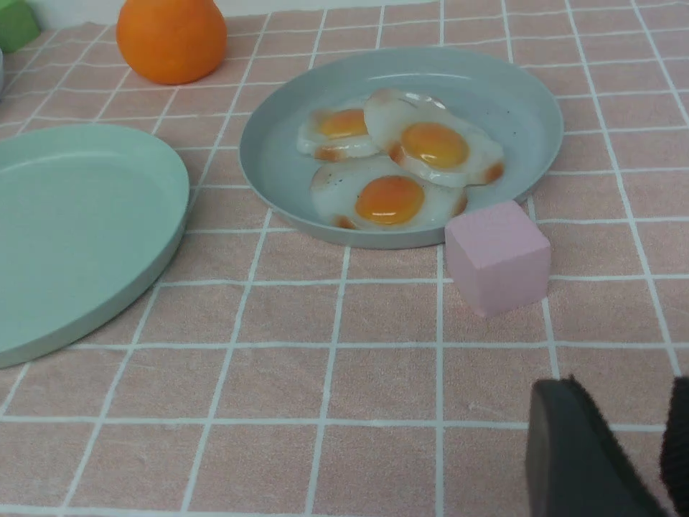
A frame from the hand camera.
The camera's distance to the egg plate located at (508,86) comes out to 417 mm.
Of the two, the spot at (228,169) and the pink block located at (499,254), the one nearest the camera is the pink block located at (499,254).
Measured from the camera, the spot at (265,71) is 490 mm away.
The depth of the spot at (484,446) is 249 mm.
